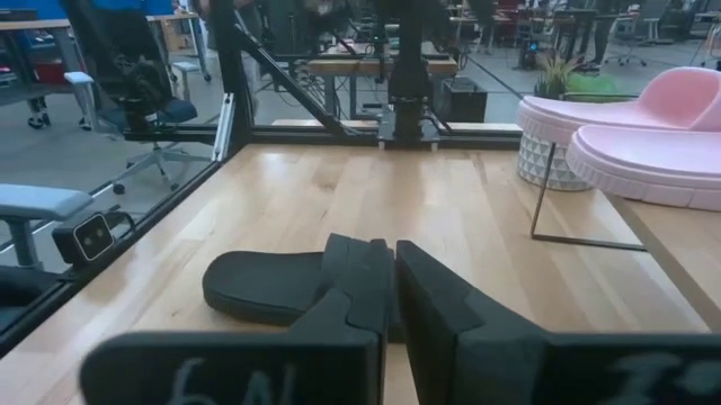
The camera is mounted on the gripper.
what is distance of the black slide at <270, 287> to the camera Approx. 34.7 cm
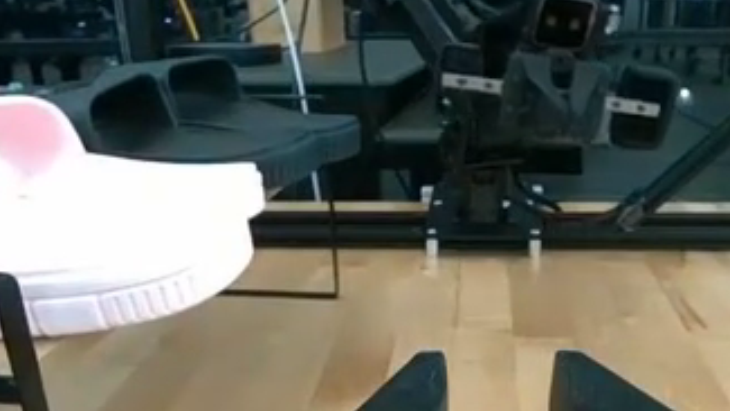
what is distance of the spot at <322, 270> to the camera Approx. 72.6 cm
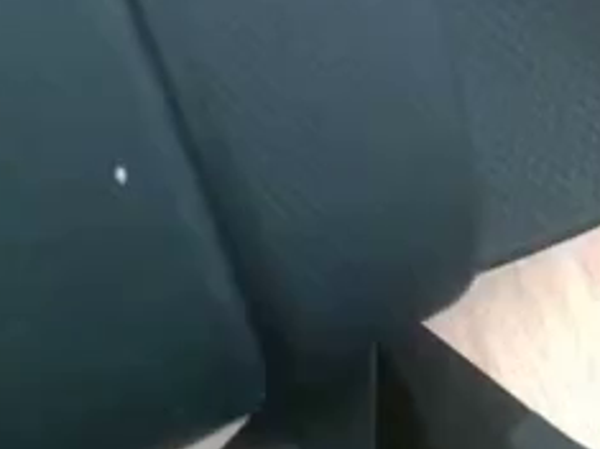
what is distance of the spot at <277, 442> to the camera Approx. 6.9 cm
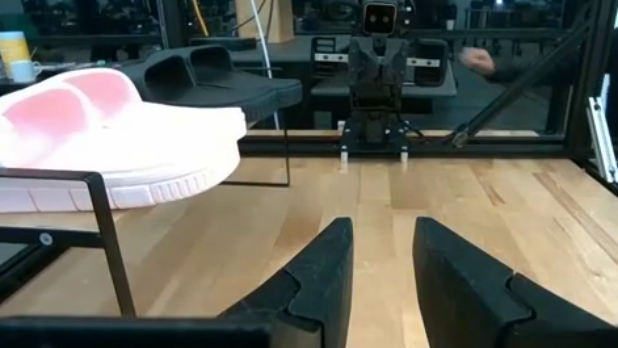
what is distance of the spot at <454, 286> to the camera Approx. 7.3 cm
